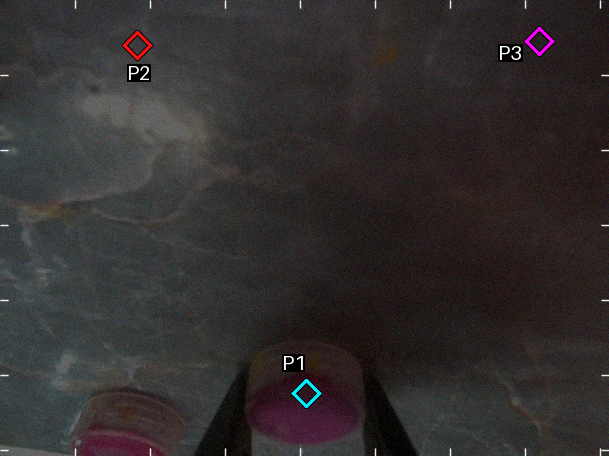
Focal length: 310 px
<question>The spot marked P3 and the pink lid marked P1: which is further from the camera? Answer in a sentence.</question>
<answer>Between the spot marked P3 and the pink lid marked P1, the greater distance from the camera belongs to the pink lid marked P1.</answer>
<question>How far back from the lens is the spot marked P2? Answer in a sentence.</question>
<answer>The range from the camera to the spot marked P2 is 46 millimetres.</answer>
